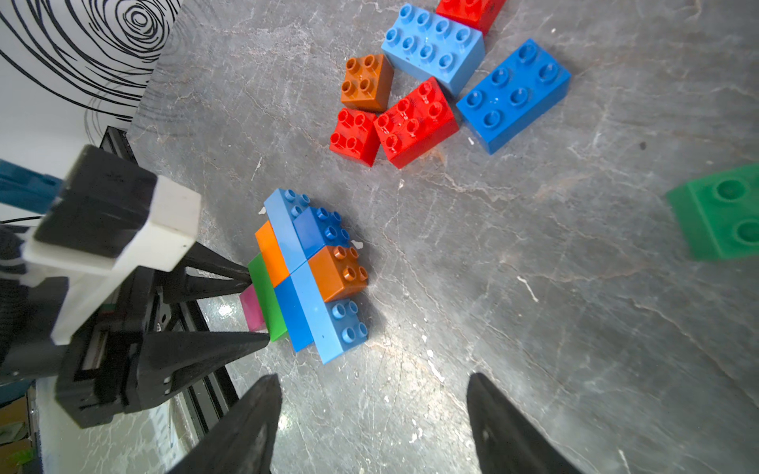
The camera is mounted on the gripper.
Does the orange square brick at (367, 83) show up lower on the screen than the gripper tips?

Nope

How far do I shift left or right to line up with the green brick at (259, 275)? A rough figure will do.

Left by 4 inches

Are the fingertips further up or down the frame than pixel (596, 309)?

Down

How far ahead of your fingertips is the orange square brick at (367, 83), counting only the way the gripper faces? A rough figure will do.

Roughly 6 inches

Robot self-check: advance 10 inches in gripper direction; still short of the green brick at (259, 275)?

Nope

